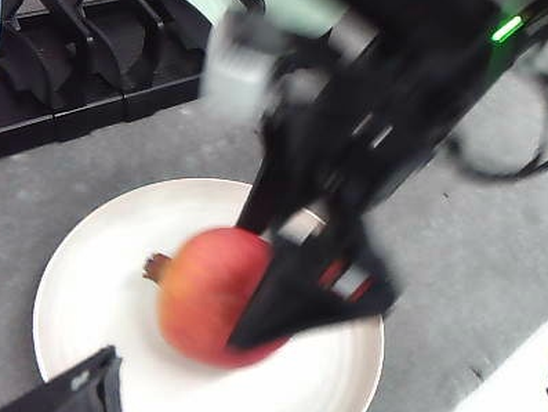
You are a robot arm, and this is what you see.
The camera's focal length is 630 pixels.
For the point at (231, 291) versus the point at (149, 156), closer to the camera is the point at (231, 291).
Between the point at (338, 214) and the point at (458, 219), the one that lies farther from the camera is the point at (458, 219).
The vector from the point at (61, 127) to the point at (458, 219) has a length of 31.3 cm.
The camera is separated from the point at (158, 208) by 42.6 cm.
